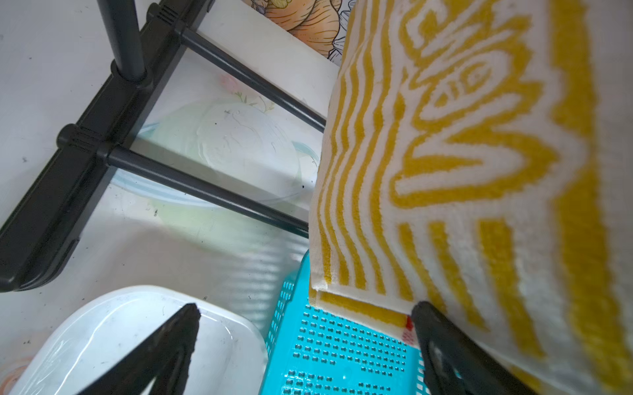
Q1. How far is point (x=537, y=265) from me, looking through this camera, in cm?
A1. 6.2 centimetres

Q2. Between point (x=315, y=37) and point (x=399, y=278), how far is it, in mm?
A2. 424 millimetres

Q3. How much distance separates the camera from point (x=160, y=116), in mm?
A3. 259 millimetres

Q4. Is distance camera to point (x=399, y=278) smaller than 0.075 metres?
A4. no

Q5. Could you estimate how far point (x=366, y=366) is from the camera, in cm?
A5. 34.0 centimetres

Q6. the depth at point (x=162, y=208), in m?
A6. 0.242 metres

